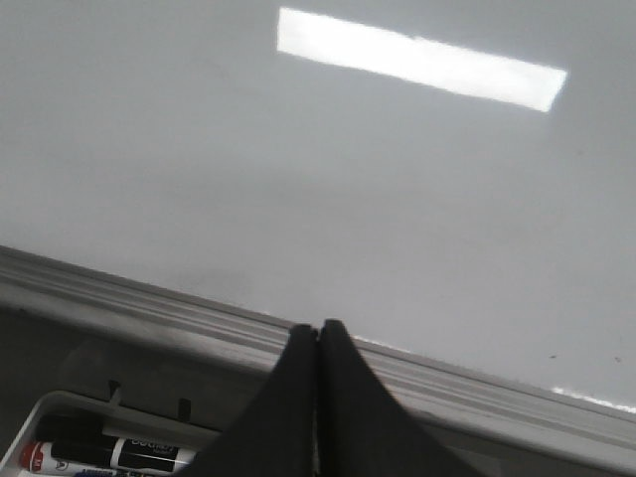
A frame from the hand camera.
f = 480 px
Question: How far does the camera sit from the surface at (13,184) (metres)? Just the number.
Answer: 0.194

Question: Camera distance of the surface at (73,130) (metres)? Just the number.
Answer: 0.205

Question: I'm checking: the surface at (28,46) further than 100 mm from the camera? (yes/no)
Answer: yes

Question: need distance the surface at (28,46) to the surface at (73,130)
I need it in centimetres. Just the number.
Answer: 4.8

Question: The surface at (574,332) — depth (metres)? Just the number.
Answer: 0.202

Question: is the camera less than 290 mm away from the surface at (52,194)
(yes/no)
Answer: yes

